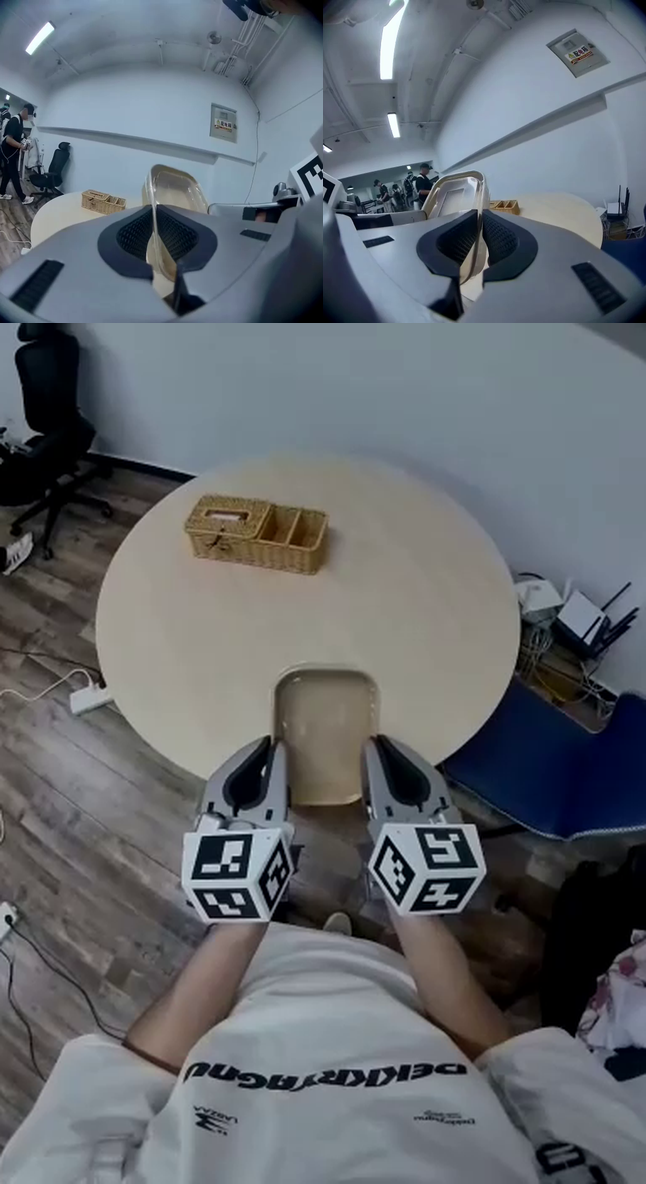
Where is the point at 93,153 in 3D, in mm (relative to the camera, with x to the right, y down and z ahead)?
(-1122, -141, 1344)

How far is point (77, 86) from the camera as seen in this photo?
1.29 meters

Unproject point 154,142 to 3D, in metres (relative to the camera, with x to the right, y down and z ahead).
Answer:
(-0.102, -0.268, 1.343)

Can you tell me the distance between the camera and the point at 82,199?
18.72 inches

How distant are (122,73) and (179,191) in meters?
2.15

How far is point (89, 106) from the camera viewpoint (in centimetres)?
125.8

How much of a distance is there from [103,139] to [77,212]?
1.26 m

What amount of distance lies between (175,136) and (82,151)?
1.58m

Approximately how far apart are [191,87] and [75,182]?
8.448ft

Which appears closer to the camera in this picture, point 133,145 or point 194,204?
point 194,204

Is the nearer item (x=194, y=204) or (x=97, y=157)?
(x=194, y=204)

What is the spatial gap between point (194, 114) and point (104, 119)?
134.1 cm

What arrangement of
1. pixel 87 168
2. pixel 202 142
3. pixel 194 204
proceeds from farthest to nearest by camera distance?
1. pixel 87 168
2. pixel 202 142
3. pixel 194 204

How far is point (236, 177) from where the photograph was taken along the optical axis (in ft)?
3.94

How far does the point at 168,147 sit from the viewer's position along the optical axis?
4.408 ft

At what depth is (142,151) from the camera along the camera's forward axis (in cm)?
134.2

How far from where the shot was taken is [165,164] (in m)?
1.33

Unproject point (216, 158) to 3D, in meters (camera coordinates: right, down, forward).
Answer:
(0.775, -0.038, 1.256)

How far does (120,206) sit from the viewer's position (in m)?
0.53

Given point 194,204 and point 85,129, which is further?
point 85,129

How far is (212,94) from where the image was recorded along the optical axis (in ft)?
4.05

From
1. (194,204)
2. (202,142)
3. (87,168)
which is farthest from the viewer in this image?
(87,168)

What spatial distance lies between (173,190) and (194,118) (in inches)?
51.35
